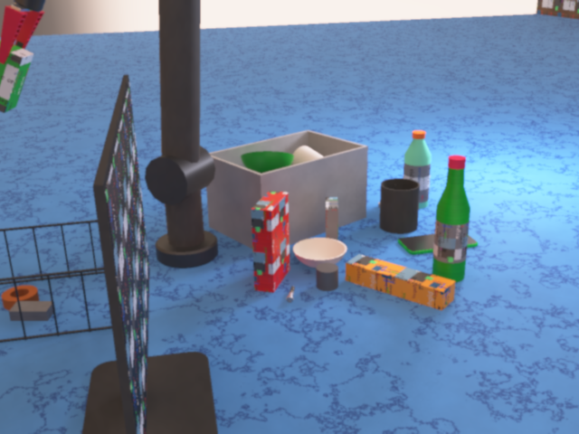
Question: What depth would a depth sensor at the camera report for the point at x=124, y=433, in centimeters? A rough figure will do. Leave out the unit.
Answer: 84

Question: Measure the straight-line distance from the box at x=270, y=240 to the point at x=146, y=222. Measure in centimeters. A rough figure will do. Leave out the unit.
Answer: 47

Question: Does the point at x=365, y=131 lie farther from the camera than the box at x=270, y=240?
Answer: yes

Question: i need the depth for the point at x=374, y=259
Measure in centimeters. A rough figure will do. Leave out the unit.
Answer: 123

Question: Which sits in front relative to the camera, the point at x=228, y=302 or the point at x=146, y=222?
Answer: point at x=228, y=302

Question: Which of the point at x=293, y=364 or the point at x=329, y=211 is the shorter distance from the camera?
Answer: point at x=293, y=364

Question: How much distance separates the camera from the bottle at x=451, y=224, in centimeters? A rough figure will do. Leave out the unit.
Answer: 118

